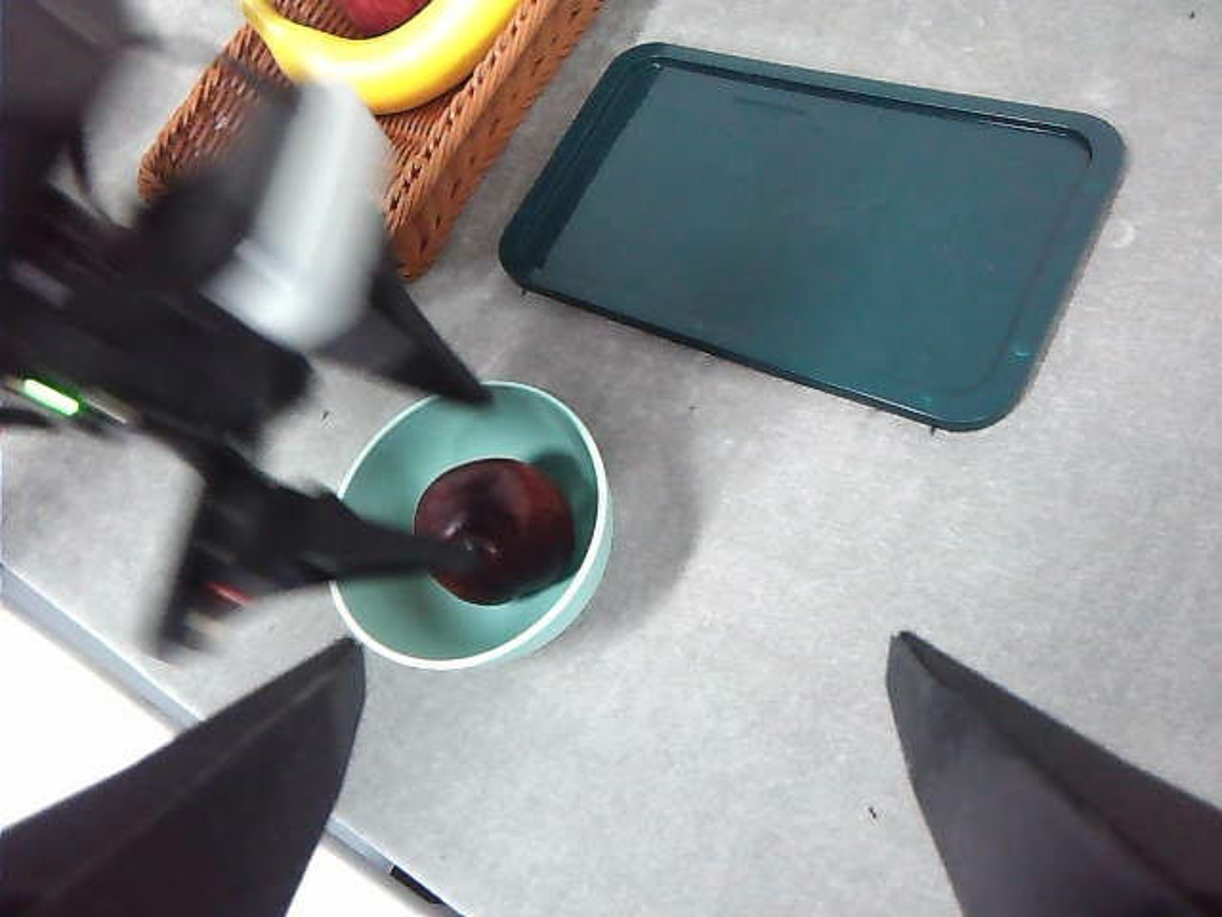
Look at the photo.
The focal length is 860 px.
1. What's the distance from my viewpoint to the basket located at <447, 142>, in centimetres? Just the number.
42.1
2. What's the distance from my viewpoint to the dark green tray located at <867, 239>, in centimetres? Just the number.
39.5
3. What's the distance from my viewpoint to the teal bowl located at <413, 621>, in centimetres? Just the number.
34.5
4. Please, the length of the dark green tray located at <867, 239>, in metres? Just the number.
0.267
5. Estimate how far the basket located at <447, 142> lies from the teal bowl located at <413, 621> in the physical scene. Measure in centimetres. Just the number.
23.2
